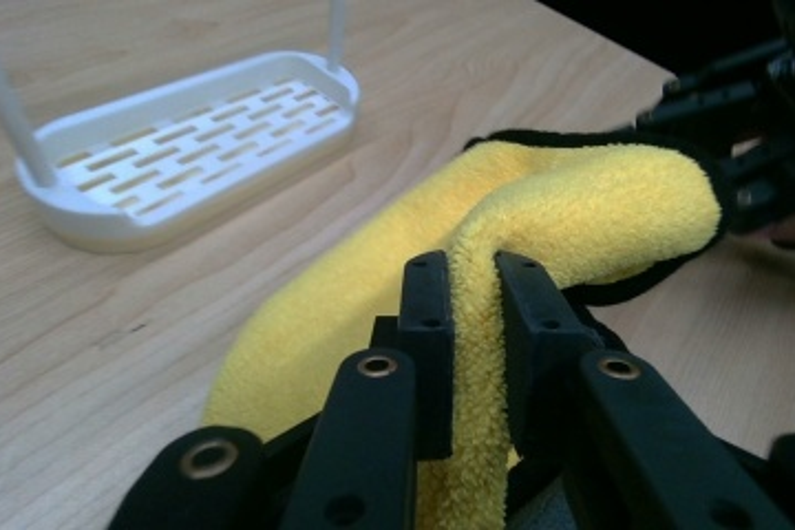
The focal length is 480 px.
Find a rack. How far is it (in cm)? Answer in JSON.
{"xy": [177, 142], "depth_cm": 23.4}
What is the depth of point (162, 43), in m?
0.30
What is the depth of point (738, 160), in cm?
21.1
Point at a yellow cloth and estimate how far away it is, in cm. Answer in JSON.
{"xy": [575, 199], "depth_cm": 11.9}
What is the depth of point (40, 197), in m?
0.18
